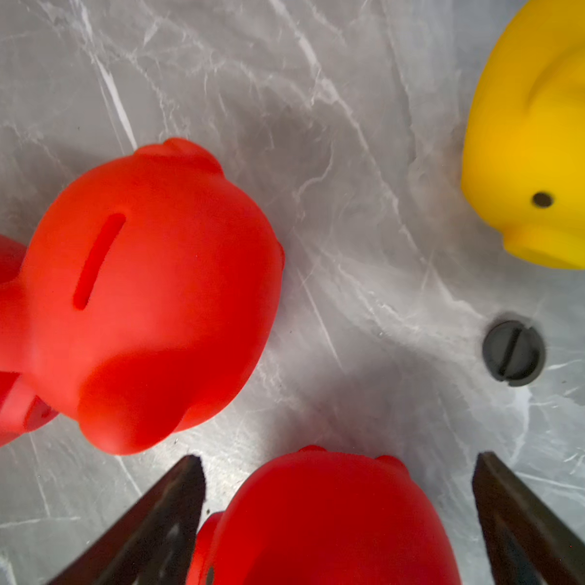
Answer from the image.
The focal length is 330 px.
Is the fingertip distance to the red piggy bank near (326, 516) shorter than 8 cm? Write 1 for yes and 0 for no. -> 1
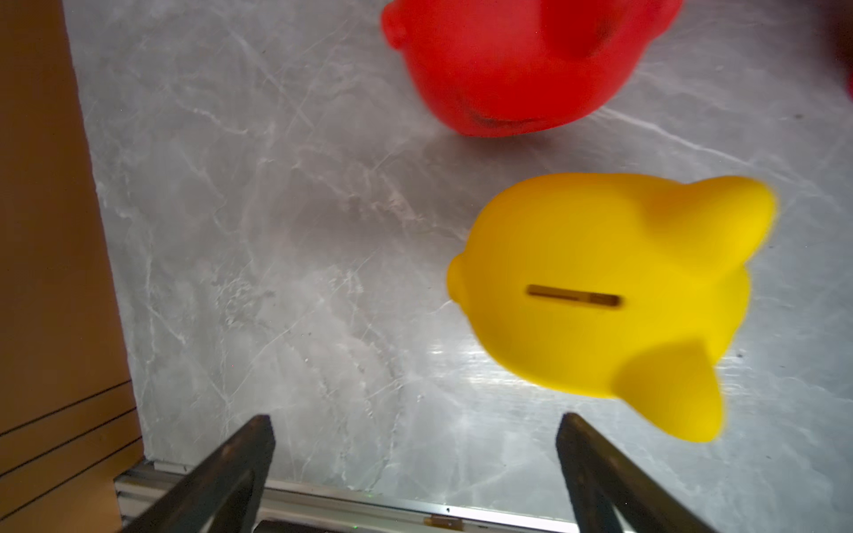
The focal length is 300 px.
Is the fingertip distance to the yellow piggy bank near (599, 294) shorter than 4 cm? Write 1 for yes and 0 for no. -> 0
